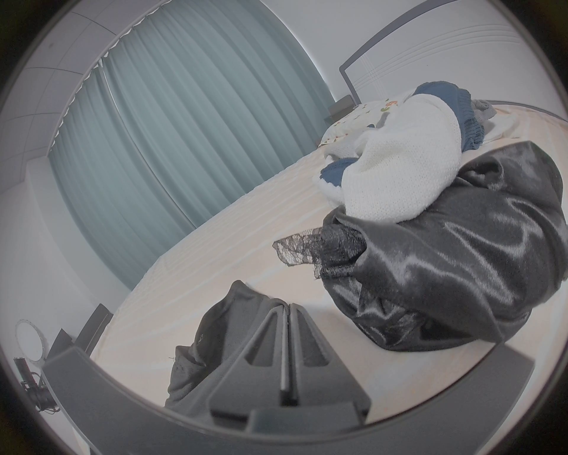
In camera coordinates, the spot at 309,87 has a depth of 105.7 cm.
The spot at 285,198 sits 40.7 cm from the camera.
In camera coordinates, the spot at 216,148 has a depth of 112.7 cm.
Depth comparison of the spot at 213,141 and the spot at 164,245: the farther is the spot at 164,245.
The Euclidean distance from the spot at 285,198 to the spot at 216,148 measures 107.8 cm.
